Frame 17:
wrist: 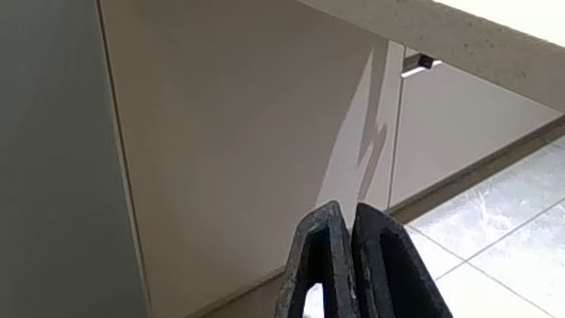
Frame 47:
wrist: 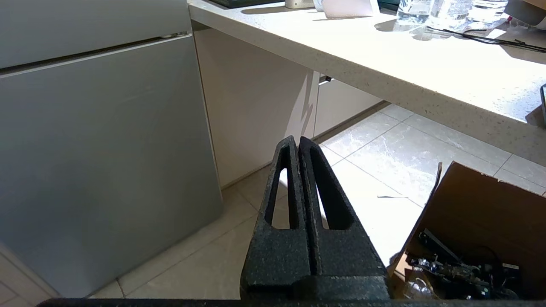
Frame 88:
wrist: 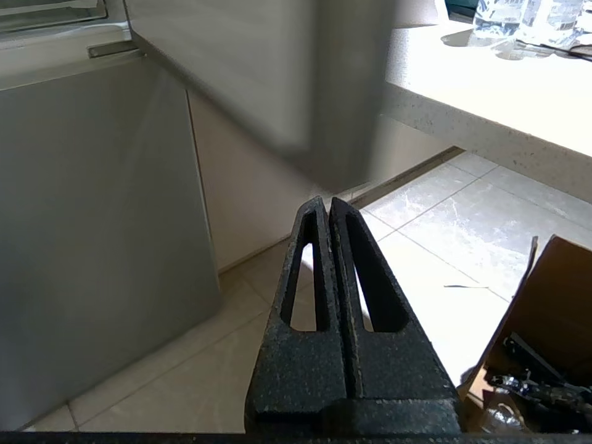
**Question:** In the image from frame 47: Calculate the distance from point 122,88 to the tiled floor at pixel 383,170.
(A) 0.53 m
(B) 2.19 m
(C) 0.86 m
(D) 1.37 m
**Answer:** D

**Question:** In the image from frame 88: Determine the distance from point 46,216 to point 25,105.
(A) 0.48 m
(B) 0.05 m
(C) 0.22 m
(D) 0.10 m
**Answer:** C

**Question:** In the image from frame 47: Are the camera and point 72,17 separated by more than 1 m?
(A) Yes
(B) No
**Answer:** B

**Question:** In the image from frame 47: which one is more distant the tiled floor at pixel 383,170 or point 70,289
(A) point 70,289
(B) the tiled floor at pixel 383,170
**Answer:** B

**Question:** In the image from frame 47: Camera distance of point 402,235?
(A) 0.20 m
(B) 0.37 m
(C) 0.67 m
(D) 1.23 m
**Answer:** D

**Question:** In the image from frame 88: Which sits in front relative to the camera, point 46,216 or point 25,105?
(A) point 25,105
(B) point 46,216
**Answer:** A

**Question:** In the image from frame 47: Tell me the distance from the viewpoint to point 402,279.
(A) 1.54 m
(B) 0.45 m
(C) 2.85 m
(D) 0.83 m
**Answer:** D

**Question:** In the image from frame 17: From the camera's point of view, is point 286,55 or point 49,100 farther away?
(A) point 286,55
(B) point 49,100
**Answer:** A

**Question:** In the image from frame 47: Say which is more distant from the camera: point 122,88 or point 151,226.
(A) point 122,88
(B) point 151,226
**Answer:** B

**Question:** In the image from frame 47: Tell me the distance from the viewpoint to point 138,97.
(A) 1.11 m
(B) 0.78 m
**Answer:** B

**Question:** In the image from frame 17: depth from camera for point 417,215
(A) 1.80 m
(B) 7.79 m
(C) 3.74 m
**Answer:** A

